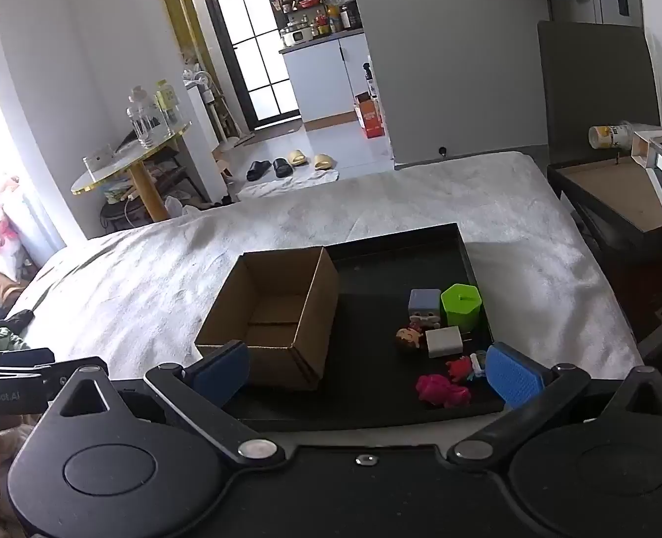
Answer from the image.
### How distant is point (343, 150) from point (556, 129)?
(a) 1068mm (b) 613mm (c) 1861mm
(c) 1861mm

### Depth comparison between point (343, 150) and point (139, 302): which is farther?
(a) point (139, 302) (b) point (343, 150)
(b) point (343, 150)

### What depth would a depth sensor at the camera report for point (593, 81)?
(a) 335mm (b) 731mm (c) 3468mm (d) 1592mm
(b) 731mm

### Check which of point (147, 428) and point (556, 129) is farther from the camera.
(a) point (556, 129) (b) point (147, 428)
(a) point (556, 129)

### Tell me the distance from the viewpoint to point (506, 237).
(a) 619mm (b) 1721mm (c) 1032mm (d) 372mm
(a) 619mm

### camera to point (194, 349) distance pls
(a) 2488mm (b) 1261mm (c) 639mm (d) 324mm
(c) 639mm

